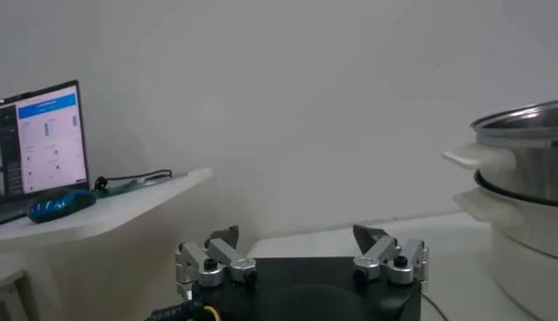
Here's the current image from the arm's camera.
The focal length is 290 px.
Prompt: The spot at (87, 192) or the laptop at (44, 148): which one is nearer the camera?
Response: I'd say the spot at (87, 192).

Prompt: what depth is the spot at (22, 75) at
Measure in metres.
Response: 0.820 m, roughly.

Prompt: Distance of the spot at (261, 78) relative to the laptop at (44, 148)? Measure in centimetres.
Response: They're about 53.2 cm apart.

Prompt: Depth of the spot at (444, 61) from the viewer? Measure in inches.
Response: It's about 23.6 in away.

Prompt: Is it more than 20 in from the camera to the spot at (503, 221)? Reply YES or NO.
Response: NO

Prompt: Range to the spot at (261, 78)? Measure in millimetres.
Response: About 683 mm from the camera.

